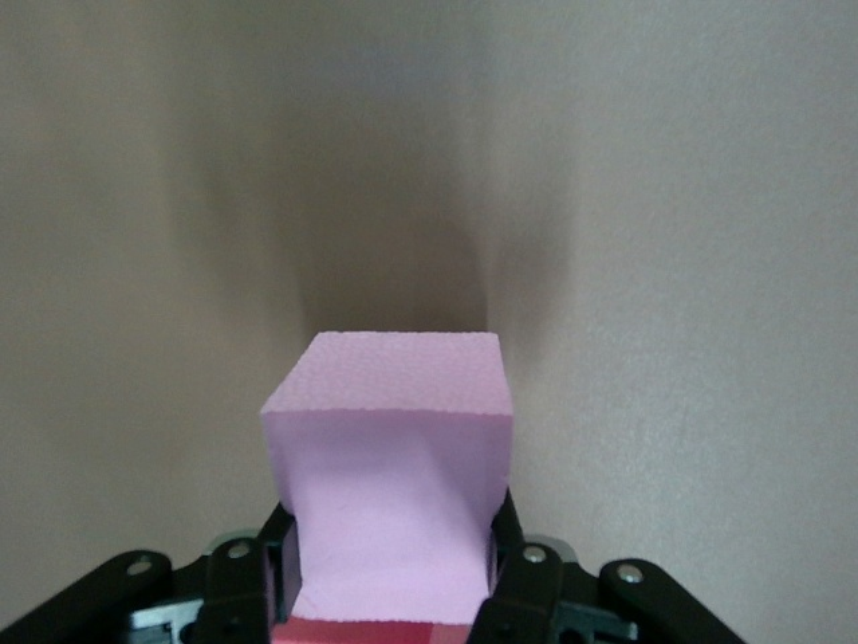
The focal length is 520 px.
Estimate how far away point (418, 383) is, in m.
0.13
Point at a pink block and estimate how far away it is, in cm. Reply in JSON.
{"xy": [389, 425], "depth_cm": 12.2}
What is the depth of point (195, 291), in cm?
20.8
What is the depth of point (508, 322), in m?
0.19
